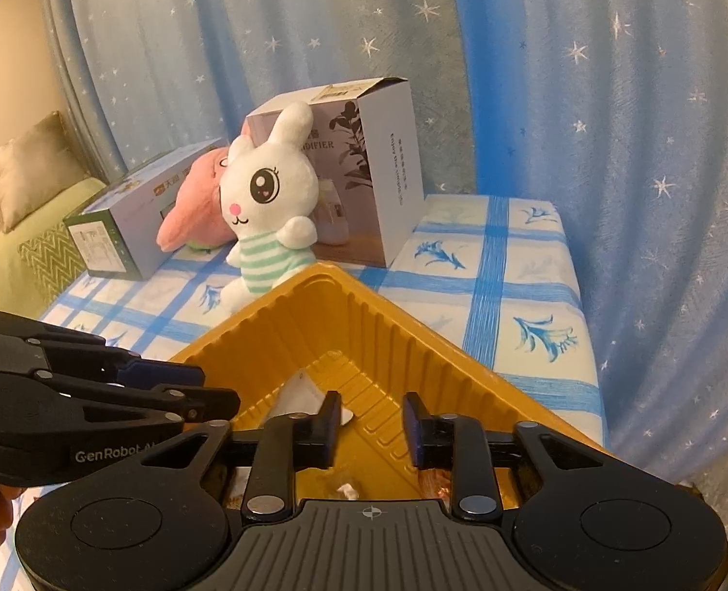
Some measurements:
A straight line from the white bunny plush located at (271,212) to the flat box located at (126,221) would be 29.3 centimeters long.
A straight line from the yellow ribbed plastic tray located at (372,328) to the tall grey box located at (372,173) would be 15.6 centimeters long.
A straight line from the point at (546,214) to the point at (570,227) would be 5.7 centimeters long.
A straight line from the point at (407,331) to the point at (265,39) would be 60.4 centimeters long.
